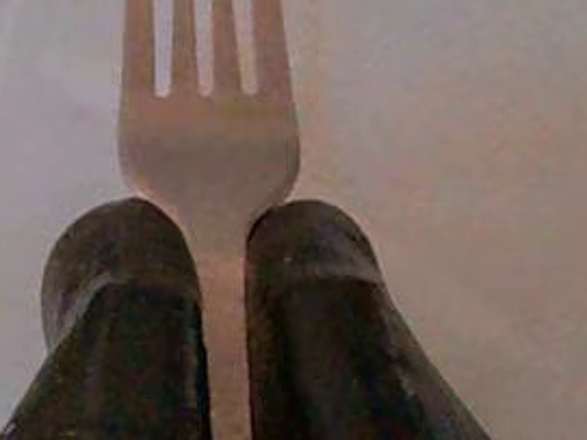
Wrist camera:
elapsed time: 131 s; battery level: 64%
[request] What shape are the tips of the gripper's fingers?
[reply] Rounded
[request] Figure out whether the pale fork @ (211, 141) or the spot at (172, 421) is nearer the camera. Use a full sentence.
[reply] Checking the spot at (172, 421) against the pale fork @ (211, 141), the one with less depth is the spot at (172, 421).
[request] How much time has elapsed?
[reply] 131 seconds
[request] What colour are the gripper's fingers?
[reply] The gripper's fingers are black or very dark brown.
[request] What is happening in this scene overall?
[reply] A gripper with two dark fingers is holding a metal fork by its neck, with the tines pointing towards the top of the photo. Behind it is a plain, pale greyish surface with nothing else clearly on it.
